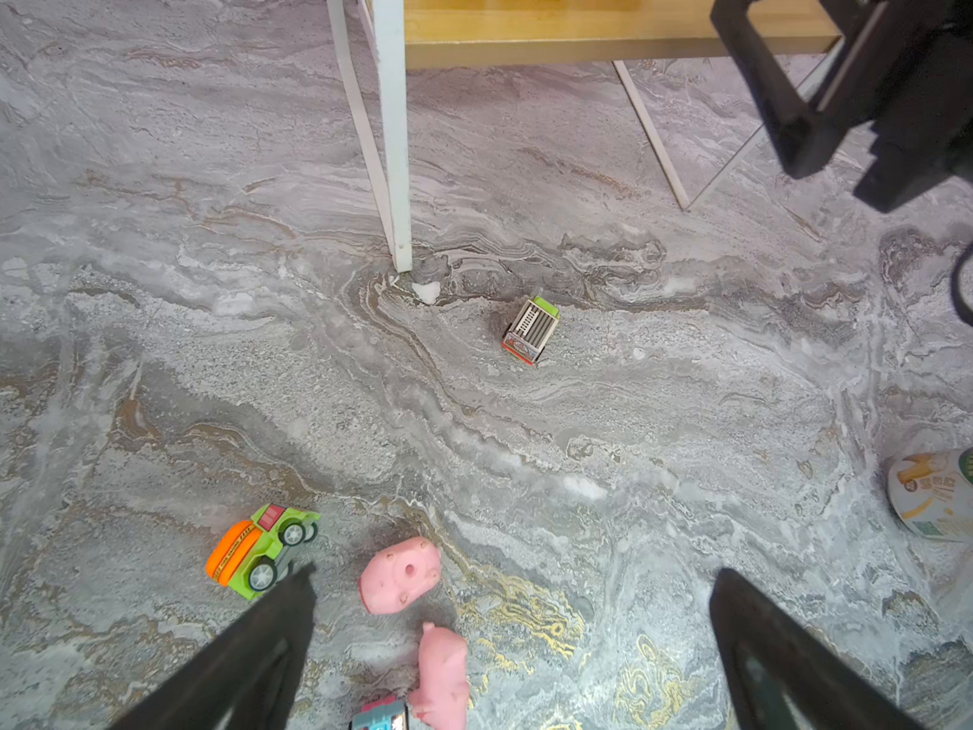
Input: Distance from the end of the fingers to the brown-green truck at column 531, row 331, please.
Output: 200 mm
Input: How far are you from the orange-green truck at column 262, row 550? Measure from the fingertips.
Output: 186 mm
